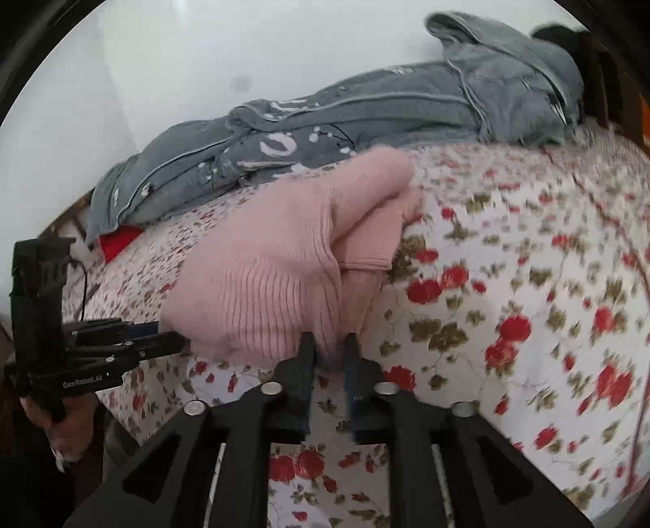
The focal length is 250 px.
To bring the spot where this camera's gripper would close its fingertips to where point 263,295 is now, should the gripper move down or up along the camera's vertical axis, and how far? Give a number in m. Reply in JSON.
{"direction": "up", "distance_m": 0.027}

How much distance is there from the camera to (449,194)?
0.23 m

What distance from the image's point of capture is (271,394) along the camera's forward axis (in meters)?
0.07

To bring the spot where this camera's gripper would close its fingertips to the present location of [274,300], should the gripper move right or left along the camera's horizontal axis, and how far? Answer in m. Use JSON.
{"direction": "left", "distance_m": 0.029}

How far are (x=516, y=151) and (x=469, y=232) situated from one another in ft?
1.13

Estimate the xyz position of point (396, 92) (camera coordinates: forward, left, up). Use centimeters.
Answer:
(39.7, -13.5, 37.7)

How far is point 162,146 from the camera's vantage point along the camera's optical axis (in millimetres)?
624

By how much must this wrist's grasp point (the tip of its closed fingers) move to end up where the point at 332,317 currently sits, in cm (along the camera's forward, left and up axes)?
(-1.3, 0.0, 1.8)

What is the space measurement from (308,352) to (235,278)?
2.58 inches

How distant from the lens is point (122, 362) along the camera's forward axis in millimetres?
122

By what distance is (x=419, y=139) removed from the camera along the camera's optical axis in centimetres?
44.0

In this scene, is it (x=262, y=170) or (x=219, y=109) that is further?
(x=219, y=109)

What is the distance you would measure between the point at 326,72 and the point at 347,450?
0.95 metres

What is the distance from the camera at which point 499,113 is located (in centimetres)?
32.1

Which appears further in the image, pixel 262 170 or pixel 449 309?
pixel 262 170

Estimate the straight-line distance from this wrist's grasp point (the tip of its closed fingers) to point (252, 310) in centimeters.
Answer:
4.7

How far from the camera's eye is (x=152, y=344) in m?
0.15

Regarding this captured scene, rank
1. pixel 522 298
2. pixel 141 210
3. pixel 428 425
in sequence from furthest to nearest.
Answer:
pixel 141 210, pixel 522 298, pixel 428 425

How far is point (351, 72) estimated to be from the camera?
62.6 centimetres

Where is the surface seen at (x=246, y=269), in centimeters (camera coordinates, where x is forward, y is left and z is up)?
(13.7, 4.7, 0.5)

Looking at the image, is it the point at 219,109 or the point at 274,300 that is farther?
the point at 219,109

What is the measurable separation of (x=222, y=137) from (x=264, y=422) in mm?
762

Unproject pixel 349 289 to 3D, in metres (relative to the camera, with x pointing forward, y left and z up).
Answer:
(0.142, -0.011, -0.007)

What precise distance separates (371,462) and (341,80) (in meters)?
0.94

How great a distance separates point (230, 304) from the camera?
5.32 inches

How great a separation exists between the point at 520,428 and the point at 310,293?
5.01 inches

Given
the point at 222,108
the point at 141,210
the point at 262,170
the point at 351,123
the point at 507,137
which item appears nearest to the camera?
the point at 507,137
